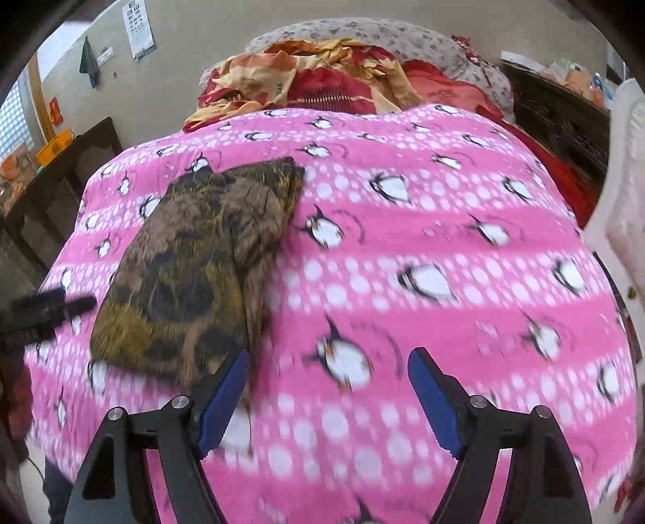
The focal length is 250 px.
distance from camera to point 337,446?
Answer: 14.1 cm
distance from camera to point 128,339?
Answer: 17.2 cm
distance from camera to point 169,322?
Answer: 17.8 cm
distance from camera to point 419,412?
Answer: 14.6 cm
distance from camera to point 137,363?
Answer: 15.9 cm
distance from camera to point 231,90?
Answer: 50.9 cm
